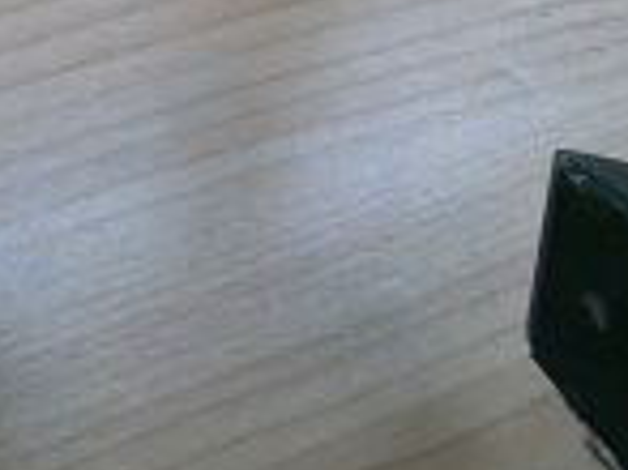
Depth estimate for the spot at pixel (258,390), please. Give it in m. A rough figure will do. around 0.12 metres
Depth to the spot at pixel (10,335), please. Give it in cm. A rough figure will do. around 11 centimetres
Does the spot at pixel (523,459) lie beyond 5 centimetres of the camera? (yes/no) yes
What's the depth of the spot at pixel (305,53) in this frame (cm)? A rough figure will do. around 14 centimetres
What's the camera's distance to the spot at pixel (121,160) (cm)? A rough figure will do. around 12 centimetres
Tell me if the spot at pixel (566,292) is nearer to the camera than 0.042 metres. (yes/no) no
